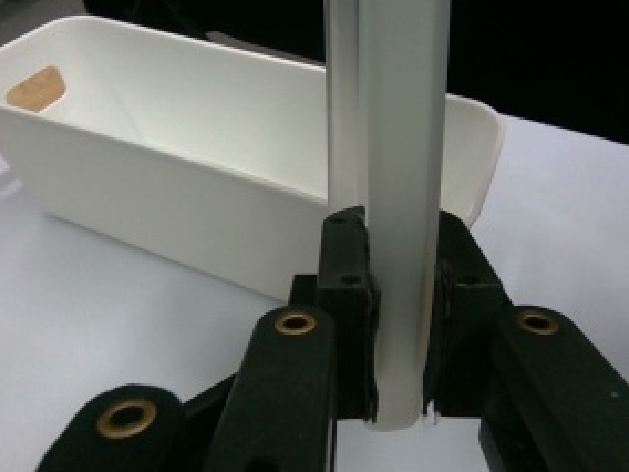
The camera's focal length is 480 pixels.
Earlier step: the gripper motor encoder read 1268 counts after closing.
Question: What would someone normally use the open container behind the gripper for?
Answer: Storing or carrying things

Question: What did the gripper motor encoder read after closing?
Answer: The gripper motor encoder read 1268 counts after closing.

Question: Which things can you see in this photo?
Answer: A black gripper, a pale upright object held between its jaws, and a white bin on a white surface.

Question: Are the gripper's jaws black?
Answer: Yes, the gripper's jaws are black.

Question: In this picture, how far from the camera is the point at pixel (395, 167) (m)?
Answer: Roughly 0.07 m

